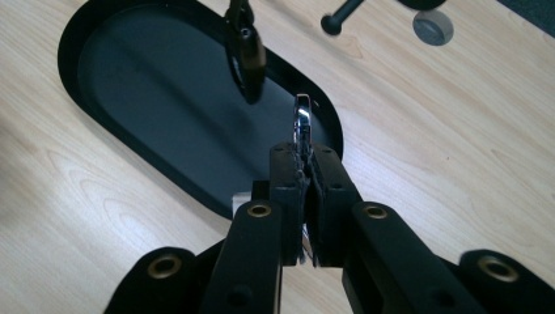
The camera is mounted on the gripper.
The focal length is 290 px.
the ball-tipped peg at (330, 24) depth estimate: 10.3cm
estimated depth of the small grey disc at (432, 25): 33.4cm
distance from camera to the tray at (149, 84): 29.2cm
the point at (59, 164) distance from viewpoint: 27.1cm
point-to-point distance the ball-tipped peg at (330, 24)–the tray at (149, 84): 24.2cm
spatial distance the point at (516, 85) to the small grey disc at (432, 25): 11.8cm
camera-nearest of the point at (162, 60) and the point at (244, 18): The point at (244, 18)
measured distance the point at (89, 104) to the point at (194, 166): 12.5cm
